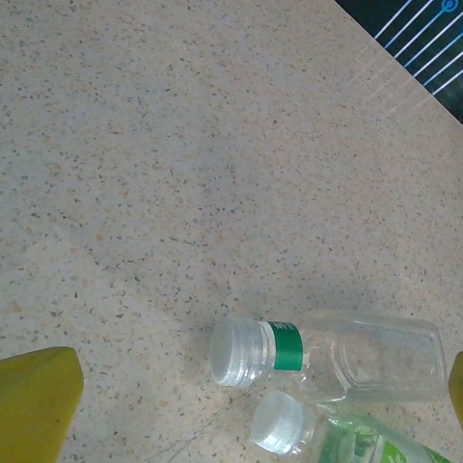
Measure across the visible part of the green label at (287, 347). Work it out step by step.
True size ≈ 2.7 cm
Endpoints: (284, 323), (290, 369)
Apparent size = √((290 - 284)² + (369 - 323)²) = 46 px
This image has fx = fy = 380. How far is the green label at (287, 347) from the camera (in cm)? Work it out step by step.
Distance from the camera = focal length · true size / apparent size = 380 · 2.7 / 46 = 22.3 cm
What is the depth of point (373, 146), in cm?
41.2
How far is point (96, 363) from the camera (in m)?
0.218
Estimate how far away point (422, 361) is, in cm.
25.6
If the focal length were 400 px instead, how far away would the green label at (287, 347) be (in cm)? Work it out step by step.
Distance from the camera = focal length · true size / apparent size = 400 · 2.7 / 46 = 23.5 cm
